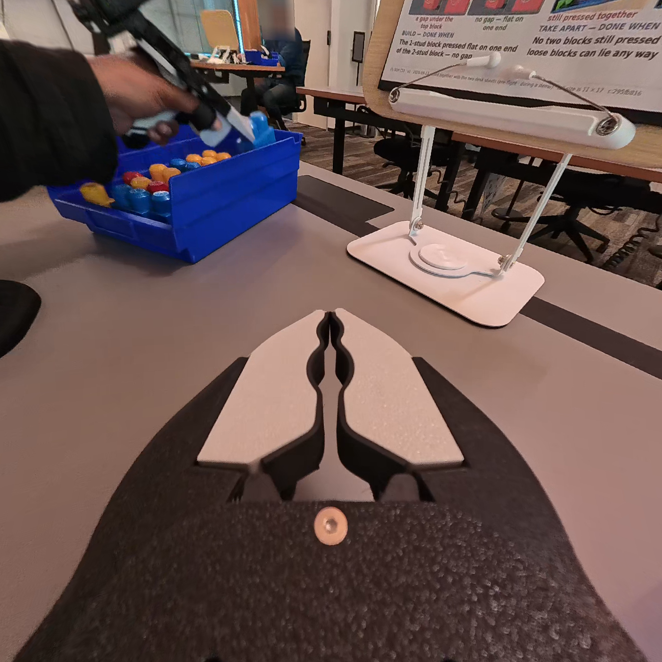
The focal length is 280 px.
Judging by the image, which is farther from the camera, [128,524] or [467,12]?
[467,12]

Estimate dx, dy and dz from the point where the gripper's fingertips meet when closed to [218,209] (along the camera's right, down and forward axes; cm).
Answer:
(-14.1, -14.3, 20.3)

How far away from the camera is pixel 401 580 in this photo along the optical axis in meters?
0.04

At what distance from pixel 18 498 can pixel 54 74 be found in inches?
13.91

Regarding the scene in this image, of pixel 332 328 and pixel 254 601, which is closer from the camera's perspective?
pixel 254 601

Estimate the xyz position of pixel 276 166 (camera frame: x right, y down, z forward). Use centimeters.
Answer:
(-8.3, -25.1, 42.5)

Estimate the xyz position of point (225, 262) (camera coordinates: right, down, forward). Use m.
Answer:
(-0.135, -0.088, 0.355)

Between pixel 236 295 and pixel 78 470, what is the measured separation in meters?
0.19

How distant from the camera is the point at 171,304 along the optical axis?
0.961 feet

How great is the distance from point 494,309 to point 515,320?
0.079 feet

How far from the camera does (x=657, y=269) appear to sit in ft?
6.02

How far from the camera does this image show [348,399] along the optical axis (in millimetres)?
79

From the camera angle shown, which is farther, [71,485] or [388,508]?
[71,485]

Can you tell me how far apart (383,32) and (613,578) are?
491 millimetres

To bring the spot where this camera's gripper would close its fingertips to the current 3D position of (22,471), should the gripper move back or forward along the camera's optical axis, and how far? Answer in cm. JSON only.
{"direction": "forward", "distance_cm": 2.9}

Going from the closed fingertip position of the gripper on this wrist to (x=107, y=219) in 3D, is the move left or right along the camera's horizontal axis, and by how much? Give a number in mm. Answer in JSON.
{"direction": "left", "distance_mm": 267}

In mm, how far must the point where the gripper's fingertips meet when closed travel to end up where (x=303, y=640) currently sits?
118

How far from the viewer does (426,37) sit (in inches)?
10.79

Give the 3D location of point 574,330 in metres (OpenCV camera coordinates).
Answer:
(0.257, -0.001, 0.292)

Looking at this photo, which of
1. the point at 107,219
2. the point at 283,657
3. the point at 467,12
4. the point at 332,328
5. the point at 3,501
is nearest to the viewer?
the point at 283,657

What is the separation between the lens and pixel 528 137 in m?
0.23

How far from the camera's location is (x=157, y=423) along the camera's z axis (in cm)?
19.9

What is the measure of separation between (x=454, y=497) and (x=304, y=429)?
0.119 feet

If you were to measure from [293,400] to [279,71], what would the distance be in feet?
12.51

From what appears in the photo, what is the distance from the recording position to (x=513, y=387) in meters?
0.24

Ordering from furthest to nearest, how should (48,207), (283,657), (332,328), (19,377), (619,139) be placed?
(48,207)
(19,377)
(619,139)
(332,328)
(283,657)

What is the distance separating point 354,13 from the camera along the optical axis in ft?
12.93
